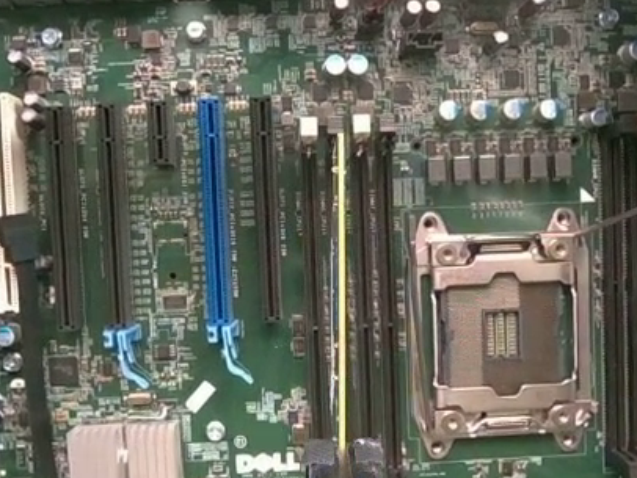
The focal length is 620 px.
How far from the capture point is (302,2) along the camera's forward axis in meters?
0.255

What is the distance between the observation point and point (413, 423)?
25.8 cm

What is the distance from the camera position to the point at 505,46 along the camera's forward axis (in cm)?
25.9

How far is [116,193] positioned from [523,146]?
0.547ft

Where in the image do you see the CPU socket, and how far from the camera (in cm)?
(502,326), 25.8 cm

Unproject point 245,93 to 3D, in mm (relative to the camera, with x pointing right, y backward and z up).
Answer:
(-30, -254, 60)

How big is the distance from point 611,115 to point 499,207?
0.200 ft

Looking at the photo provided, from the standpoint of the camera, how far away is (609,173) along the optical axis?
0.843ft

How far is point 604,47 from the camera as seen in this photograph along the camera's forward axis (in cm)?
26.1

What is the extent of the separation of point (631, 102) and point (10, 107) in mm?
250

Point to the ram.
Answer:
(342, 279)

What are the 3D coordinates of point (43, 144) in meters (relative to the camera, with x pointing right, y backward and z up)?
(-0.113, -0.251, 0.039)

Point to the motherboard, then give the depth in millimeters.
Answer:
(173,264), 254 millimeters

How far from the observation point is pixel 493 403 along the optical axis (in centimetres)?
25.4

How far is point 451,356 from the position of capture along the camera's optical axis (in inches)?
10.09

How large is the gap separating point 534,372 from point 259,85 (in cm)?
16.5

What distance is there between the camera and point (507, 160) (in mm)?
253
